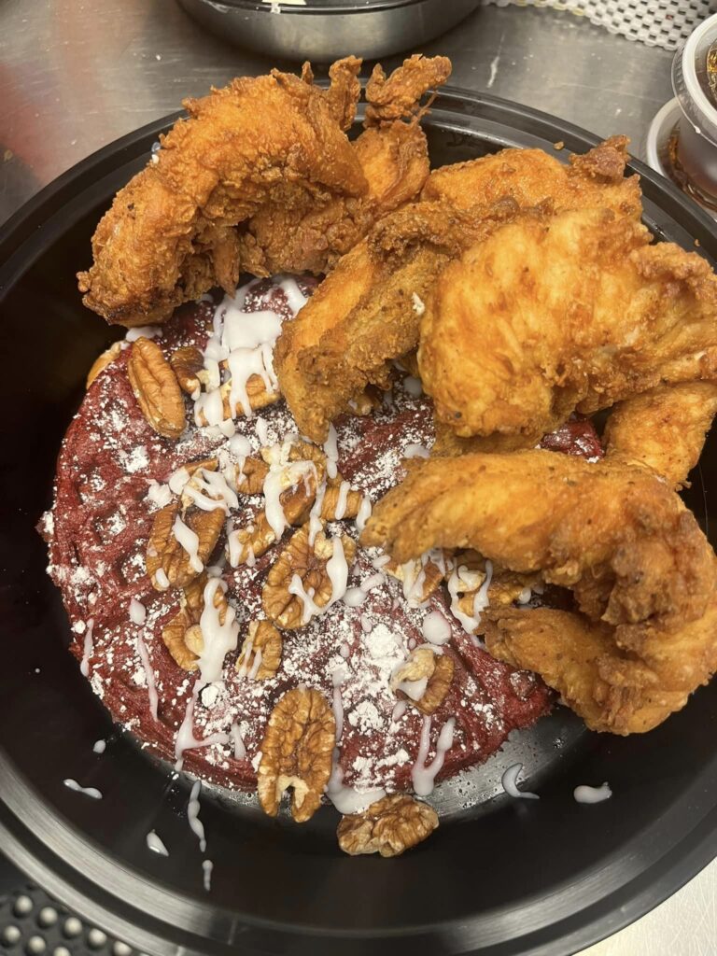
Measure the fried chicken strip at pixel x=420, y=257 to the chopped pecan at pixel x=296, y=753, straight line.
[1] 1.5 inches
[2] 5.1 inches
[3] 2.8 inches
[2] 5.1 inches
Is the gap between the camera and the fried chicken tender at pixel x=241, y=183 smaller than 4.2 inches?
[1] No
[2] Yes
[1] No
What depth would a depth sensor at the camera report for the fried chicken strip at pixel x=420, y=257?
[1] 8.4 inches
[2] 27.1 inches
[3] 4.7 inches
[4] 15.1 inches
[1] 8.4 inches
From where this photo was taken, how far away is the chopped pecan at pixel x=296, y=753?
[1] 8.5 inches
[2] 17.0 inches
[1] 8.5 inches
